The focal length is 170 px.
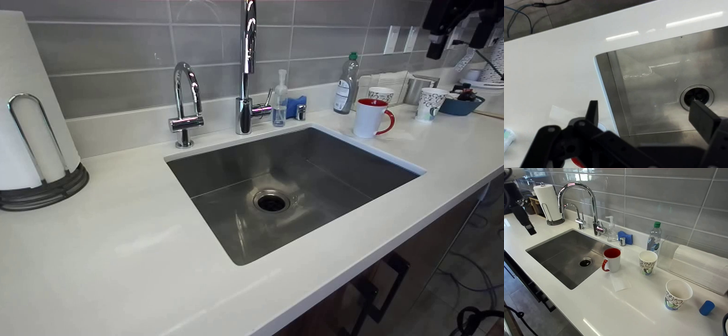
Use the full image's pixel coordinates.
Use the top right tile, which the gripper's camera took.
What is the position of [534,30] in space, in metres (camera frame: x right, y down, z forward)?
(-0.628, -0.414, 1.307)

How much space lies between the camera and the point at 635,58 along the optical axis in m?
0.60

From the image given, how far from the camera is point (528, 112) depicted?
548 mm

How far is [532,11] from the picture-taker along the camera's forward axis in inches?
49.17

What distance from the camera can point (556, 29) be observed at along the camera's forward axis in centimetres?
42.0

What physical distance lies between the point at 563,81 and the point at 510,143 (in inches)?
12.59

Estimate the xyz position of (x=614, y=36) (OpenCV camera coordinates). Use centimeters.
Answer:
(-0.4, -11.3, 40.7)

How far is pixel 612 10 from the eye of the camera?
1.18 meters

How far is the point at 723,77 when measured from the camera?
0.59 meters

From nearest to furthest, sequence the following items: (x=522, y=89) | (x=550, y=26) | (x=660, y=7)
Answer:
1. (x=660, y=7)
2. (x=522, y=89)
3. (x=550, y=26)

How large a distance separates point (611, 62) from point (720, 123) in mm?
517

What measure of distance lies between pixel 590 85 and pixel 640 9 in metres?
0.23

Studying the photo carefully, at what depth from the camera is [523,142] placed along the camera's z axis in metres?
0.61

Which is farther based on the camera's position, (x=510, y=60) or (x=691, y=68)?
(x=691, y=68)

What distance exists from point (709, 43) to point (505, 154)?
840mm

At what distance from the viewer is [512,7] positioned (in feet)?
4.11

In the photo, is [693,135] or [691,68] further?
[693,135]
